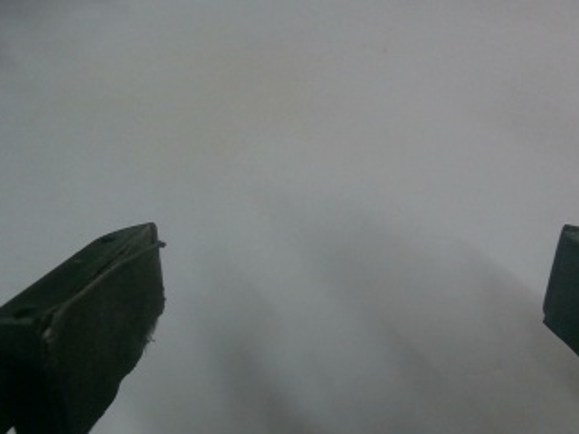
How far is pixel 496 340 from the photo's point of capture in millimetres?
126

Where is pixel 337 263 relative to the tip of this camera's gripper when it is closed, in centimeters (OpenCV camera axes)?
(0.3, 1.1, 3.9)

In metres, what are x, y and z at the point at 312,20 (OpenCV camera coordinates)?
(0.016, -0.134, 0.267)

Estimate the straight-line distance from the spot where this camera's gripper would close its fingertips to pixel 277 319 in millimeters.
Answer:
45

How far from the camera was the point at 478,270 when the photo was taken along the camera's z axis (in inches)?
5.60

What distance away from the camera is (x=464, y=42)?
236 mm

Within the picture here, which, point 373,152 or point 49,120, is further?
point 49,120

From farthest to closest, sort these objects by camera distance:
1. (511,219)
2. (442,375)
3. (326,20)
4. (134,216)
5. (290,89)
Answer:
(326,20), (290,89), (134,216), (511,219), (442,375)

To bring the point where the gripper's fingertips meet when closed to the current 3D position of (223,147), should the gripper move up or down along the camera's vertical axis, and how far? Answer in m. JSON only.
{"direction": "up", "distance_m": 0.041}

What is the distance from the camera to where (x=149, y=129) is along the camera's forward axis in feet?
0.695

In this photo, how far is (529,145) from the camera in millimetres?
178

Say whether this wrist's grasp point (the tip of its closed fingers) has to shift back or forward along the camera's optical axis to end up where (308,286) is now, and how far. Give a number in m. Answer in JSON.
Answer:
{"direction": "forward", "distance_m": 0.035}

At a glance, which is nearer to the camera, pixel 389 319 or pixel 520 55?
pixel 389 319

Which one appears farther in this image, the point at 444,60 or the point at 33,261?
the point at 444,60

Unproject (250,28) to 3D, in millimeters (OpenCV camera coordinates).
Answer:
(-26, -129, 268)

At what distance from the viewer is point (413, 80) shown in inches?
8.54

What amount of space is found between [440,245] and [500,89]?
111 millimetres

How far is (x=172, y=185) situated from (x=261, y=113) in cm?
6.2

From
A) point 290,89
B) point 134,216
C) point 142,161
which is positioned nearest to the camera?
point 134,216

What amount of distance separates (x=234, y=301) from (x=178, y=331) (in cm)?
2.2

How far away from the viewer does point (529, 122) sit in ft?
0.616

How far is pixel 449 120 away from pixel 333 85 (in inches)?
2.62

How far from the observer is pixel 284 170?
0.603ft

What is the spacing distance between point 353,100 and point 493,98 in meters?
0.073

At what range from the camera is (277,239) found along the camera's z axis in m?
0.161

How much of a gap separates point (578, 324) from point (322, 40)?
0.733ft

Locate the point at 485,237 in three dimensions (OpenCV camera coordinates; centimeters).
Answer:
(7.7, 0.8, 15.0)
